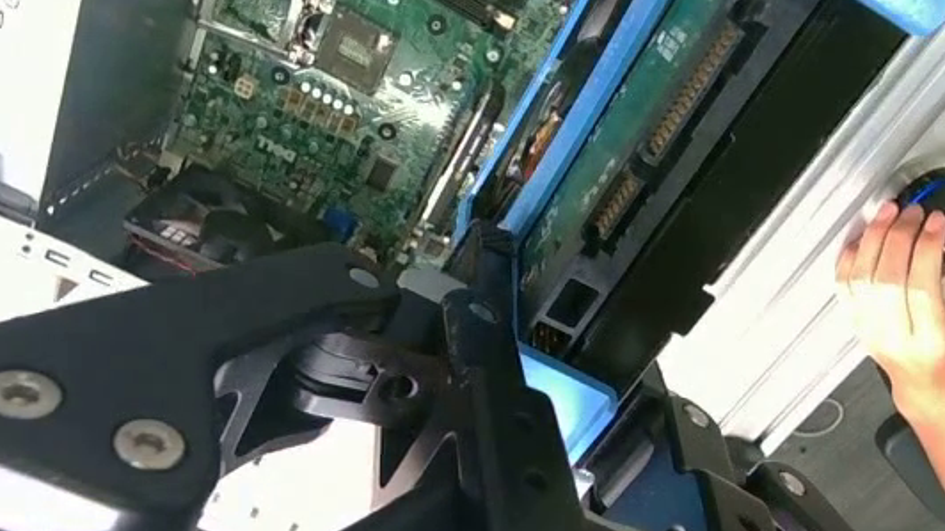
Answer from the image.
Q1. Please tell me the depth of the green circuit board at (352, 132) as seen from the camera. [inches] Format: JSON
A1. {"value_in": 18.2}

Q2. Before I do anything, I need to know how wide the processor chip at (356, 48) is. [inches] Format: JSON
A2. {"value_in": 1.7}

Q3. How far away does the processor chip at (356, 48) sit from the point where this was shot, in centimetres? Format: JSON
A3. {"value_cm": 43.4}

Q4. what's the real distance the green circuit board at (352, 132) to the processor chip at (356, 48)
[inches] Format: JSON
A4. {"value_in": 2.1}

